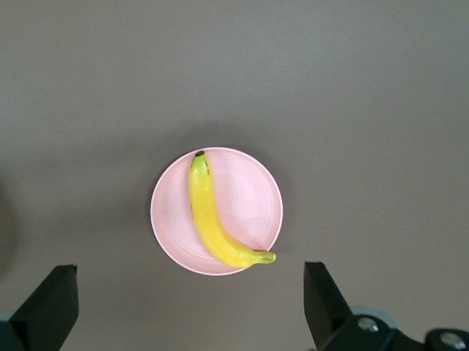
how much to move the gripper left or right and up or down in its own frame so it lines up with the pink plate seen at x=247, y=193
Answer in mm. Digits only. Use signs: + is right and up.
63, -85
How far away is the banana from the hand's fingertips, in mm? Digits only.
416
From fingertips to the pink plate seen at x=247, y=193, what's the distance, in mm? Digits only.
428
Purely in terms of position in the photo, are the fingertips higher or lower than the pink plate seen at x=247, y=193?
lower
